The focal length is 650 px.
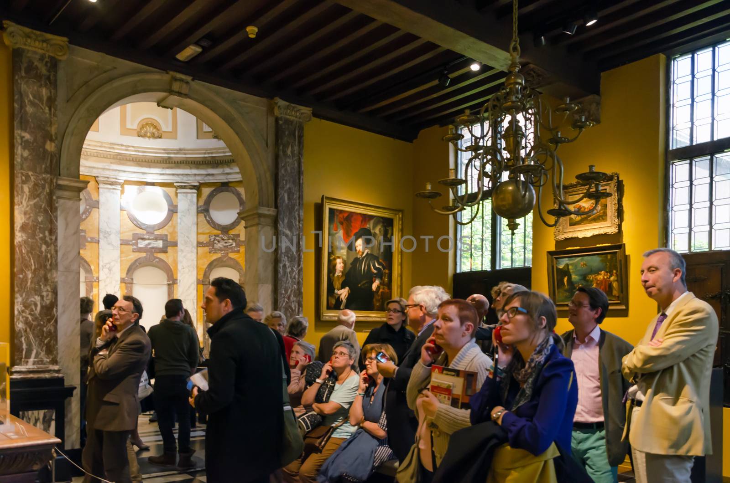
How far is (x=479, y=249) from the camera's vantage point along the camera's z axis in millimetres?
10812

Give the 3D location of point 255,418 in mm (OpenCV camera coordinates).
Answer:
(-634, 1021, 3742)

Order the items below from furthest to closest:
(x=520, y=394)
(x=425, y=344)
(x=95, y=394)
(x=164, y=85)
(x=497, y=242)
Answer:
(x=497, y=242)
(x=164, y=85)
(x=95, y=394)
(x=425, y=344)
(x=520, y=394)

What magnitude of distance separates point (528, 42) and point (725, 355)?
4.23m

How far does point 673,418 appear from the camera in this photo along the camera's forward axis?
345 cm

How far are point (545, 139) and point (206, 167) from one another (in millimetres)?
7476

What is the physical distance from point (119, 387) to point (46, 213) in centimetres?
334

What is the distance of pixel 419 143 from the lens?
11727 mm

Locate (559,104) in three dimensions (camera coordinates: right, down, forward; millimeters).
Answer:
(2788, -1971, 9281)

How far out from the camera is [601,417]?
13.9 feet

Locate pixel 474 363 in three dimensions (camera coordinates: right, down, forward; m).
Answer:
(0.56, 0.63, 3.31)

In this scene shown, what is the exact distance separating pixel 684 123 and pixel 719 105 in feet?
1.44

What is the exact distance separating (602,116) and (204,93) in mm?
5488

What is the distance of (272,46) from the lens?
8531mm

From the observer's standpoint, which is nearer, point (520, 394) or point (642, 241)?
point (520, 394)

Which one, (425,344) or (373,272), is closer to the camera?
(425,344)

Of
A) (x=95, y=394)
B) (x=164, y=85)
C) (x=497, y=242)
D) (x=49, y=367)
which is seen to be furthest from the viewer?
(x=497, y=242)

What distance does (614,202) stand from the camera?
840 cm

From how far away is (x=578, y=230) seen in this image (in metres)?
8.77

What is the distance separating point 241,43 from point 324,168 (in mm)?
2633

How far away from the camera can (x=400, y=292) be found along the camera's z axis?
443 inches

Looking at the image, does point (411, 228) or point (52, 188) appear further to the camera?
point (411, 228)

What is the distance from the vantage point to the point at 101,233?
13.3m
